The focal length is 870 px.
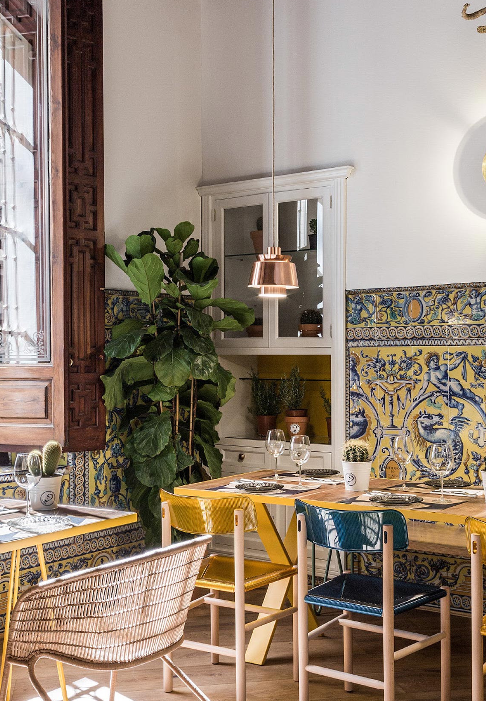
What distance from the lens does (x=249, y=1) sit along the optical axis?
5.79 meters

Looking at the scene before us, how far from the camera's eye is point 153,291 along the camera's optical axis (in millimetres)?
4977

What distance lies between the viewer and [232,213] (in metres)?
5.83

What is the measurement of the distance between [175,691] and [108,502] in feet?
5.21

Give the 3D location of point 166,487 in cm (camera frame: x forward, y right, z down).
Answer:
(499, -44, 78)

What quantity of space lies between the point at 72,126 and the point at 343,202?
165 centimetres

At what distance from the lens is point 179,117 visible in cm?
586

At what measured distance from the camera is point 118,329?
16.6 ft

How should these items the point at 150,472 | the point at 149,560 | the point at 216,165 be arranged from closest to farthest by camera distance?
1. the point at 149,560
2. the point at 150,472
3. the point at 216,165

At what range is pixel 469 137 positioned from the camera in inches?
190

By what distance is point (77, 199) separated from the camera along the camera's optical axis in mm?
4753

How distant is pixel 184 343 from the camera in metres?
5.06

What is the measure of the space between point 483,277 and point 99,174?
2.20m

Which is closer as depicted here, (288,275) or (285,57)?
(288,275)

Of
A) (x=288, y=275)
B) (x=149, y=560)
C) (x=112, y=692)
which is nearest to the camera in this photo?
(x=149, y=560)

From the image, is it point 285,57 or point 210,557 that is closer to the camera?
point 210,557

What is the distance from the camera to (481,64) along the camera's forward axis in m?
4.80

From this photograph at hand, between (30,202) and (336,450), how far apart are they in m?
2.28

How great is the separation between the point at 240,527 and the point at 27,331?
1.83m

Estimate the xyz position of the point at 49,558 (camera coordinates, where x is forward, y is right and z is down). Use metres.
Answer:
(4.80, -1.06, 1.14)

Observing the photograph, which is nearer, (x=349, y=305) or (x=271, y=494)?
(x=271, y=494)

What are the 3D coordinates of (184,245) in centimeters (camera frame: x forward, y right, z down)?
(576, -39, -69)

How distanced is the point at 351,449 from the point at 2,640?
81.7 inches
